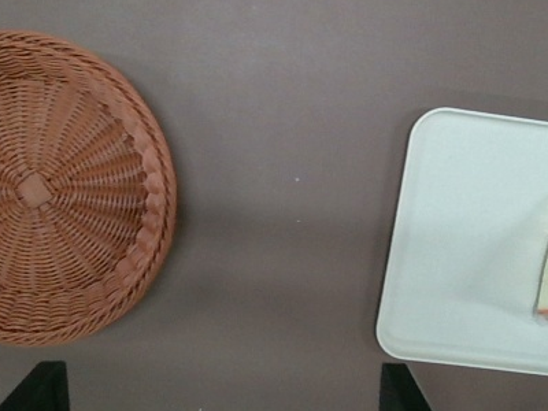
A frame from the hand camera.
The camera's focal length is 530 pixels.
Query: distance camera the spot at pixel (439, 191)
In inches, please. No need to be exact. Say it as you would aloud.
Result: twenty-one inches
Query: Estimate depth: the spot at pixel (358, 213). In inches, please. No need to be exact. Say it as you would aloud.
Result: twenty-two inches
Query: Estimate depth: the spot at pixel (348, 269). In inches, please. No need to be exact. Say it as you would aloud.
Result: twenty-two inches
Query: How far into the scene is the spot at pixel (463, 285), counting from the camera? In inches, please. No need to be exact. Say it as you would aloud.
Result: twenty-two inches
